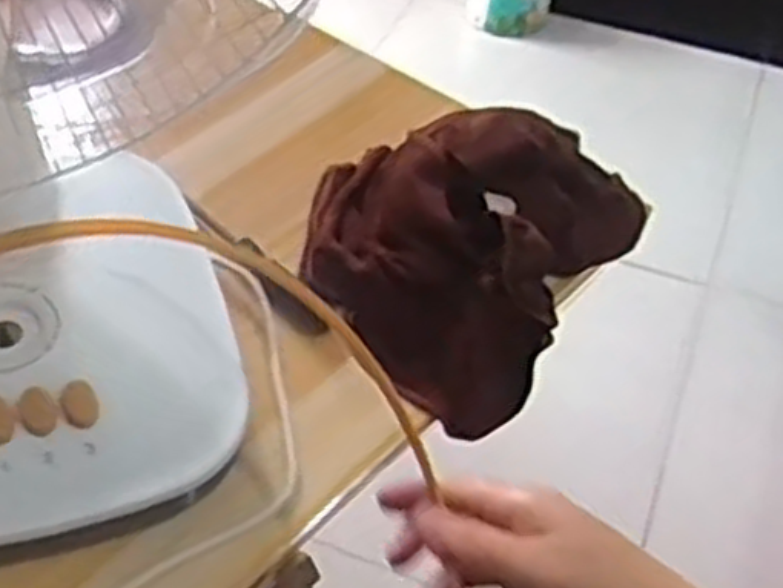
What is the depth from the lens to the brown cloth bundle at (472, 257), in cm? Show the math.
Edge pixels: (319, 180), (530, 393)
True size parallel to the image plane ≈ 19.1 cm
Size in pixels = sqrt((530 - 319)^2 + (393 - 180)^2) = 300 px
Focal length ≈ 1130 px
Depth = focal length * true size / size in pixels = 1130 * 19.1 / 300 = 71.9 cm
